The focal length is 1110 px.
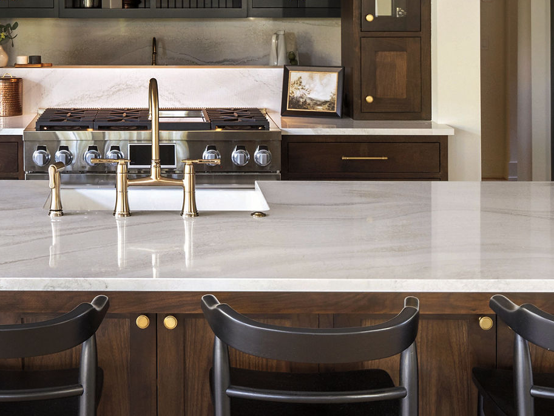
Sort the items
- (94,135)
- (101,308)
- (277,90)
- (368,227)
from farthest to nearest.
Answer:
(277,90) → (94,135) → (368,227) → (101,308)

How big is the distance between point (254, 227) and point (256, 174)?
2.18 meters

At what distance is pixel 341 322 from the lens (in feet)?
8.00

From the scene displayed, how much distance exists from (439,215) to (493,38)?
576 cm

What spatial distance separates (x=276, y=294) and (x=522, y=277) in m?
0.49

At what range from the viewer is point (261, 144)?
16.0ft

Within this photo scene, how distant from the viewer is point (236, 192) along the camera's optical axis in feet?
10.4

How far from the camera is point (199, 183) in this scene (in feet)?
15.8

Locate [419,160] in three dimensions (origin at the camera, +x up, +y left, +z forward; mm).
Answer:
(215, -634, 5103)

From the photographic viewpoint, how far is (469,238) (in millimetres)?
2661

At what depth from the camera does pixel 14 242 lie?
250cm

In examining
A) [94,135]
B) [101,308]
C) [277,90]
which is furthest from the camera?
[277,90]

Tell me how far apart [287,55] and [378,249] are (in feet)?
10.8

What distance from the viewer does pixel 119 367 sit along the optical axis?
8.00ft

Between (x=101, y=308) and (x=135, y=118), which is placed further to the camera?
(x=135, y=118)

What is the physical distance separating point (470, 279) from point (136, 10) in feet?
11.9

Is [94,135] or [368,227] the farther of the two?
[94,135]

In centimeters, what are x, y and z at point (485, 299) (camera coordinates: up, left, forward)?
(-18, -42, 234)

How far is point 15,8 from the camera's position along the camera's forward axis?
547 centimetres

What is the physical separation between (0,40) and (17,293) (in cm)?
354

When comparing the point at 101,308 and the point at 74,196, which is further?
the point at 74,196

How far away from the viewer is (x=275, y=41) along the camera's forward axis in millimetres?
5657

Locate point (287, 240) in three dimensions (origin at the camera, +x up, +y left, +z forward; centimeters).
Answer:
(-8, -2, 259)
